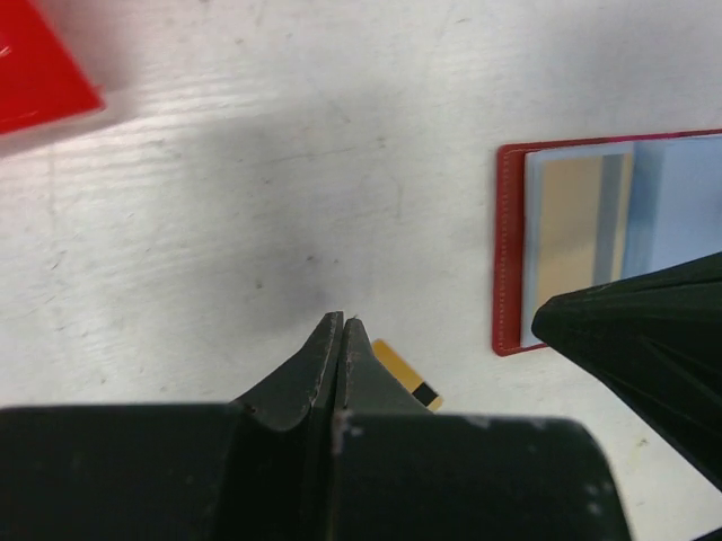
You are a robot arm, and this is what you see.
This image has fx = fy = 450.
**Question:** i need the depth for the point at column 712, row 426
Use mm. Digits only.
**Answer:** 121

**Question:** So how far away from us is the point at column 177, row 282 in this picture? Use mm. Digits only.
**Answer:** 176

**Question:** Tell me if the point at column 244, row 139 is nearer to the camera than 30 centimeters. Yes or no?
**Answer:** Yes.

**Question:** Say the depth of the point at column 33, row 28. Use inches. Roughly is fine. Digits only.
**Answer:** 4

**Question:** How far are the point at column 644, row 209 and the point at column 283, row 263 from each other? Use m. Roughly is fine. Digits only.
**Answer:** 0.18

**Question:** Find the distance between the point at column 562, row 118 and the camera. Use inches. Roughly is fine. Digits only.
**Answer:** 8

